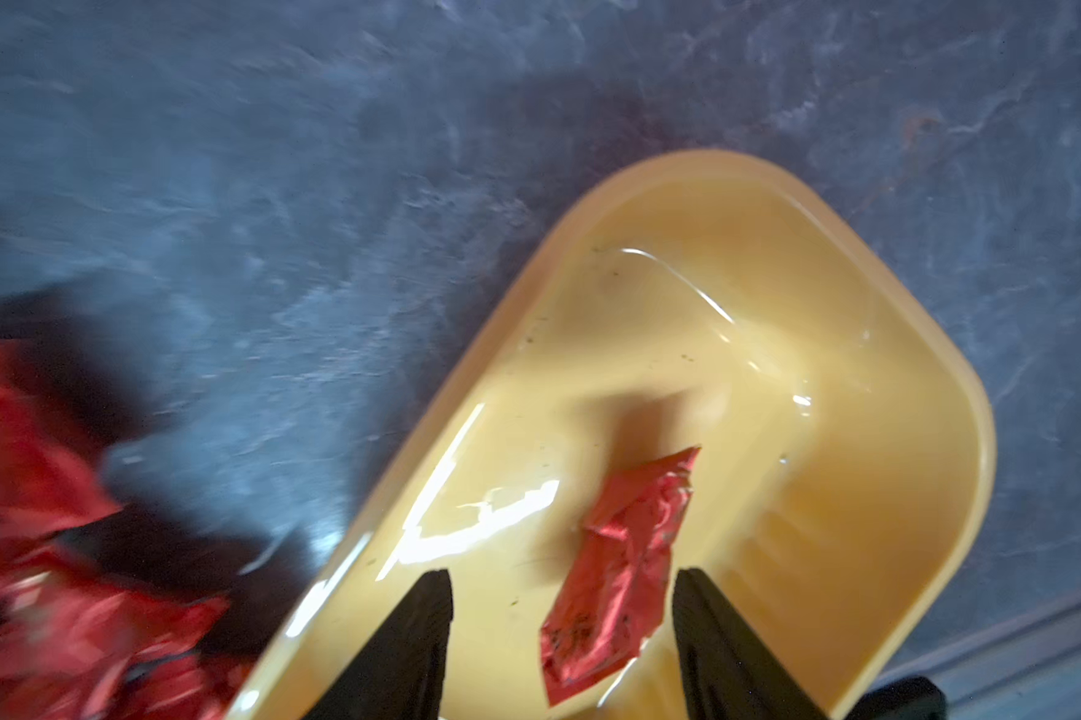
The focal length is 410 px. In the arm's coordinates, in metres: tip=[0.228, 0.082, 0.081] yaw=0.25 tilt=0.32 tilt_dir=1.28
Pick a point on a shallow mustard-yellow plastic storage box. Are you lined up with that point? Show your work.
Shallow mustard-yellow plastic storage box: at (868, 358)
Going straight down, the gripper lands at: (528, 457)
Offset right in the picture ~ 0.111 m
Offset up in the picture ~ 0.044 m
Picture right, in the arm's axes = (cos(yaw), sin(yaw)) = (cos(0.25), sin(0.25)) = (0.969, 0.247)
Picture up, in the arm's axes = (-sin(yaw), cos(yaw)) = (-0.247, 0.969)
Move = offset right * picture right + offset up * picture up = 0.111 * (0.969, 0.247) + 0.044 * (-0.247, 0.969) = (0.097, 0.070) m
Goal = tip + move = (0.228, 0.082) + (0.097, 0.070) = (0.325, 0.152) m
Distance to move = sqrt(0.097**2 + 0.070**2) = 0.120 m
Lined up (within 0.02 m)? 0.120 >= 0.02, so no
